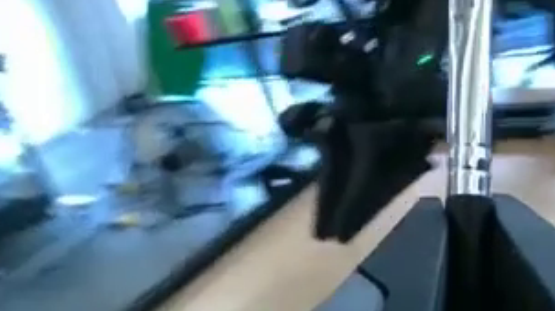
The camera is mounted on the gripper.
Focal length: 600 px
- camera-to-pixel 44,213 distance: 3.5 m
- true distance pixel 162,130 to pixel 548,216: 2.6 m
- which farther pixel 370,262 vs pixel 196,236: pixel 196,236
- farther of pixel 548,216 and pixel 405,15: pixel 548,216
